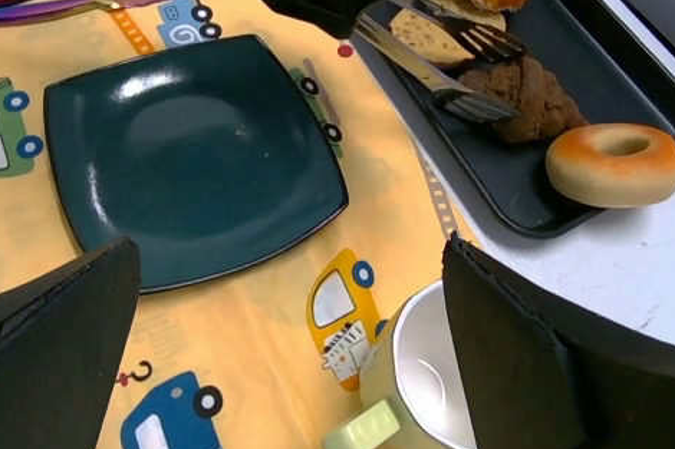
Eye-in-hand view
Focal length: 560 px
Would turning the camera left reduce the error in centring the croissant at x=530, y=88?
no

Is a small rightward camera yaw a good way to centre the croissant?
yes

